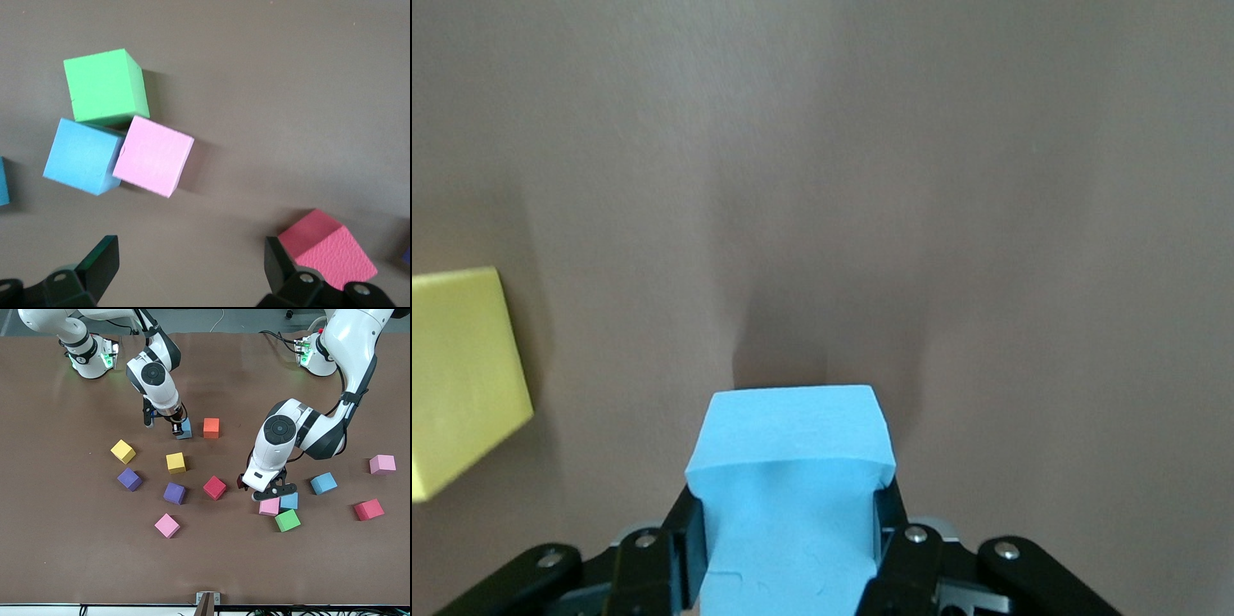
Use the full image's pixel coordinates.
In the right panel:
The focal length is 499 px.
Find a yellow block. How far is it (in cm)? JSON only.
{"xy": [461, 379], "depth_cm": 17.0}
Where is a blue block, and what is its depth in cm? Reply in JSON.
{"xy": [790, 494], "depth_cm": 13.1}
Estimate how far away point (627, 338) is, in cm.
19.9
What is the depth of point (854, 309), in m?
0.199
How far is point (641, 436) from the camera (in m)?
0.208
